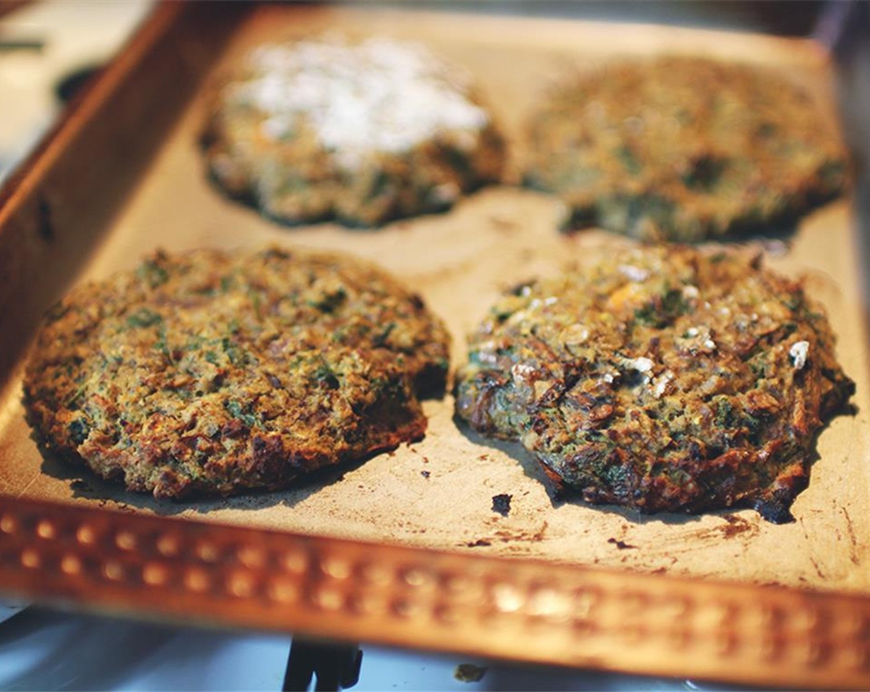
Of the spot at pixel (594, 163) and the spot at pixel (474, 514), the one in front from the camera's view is the spot at pixel (474, 514).
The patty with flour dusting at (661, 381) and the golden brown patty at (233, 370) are 9.8 cm apart.
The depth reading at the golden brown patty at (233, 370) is 32.7 cm.
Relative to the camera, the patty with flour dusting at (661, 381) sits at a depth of 32.3 cm.
